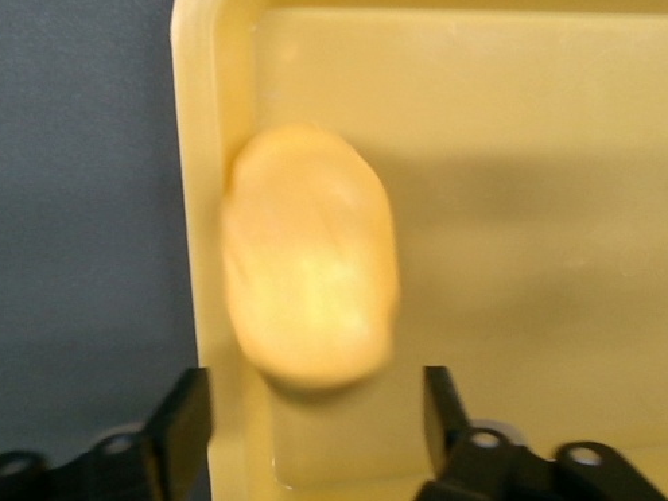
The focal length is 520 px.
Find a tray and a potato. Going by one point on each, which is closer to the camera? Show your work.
Tray: pixel (554, 94), depth ≈ 21.9 cm
Potato: pixel (309, 226), depth ≈ 15.6 cm
Comparison: 15.6 < 21.9
Closer: potato
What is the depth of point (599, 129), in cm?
22.6
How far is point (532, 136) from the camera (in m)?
0.221
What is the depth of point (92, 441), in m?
0.231
